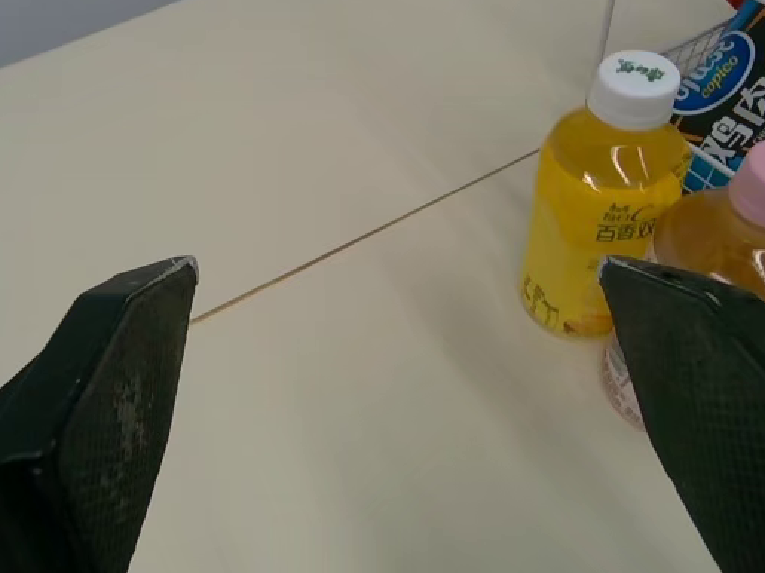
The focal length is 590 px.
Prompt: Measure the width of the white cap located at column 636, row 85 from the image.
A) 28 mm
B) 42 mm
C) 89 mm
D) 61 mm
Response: A

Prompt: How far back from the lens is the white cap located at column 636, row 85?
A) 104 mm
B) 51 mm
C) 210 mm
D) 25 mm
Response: C

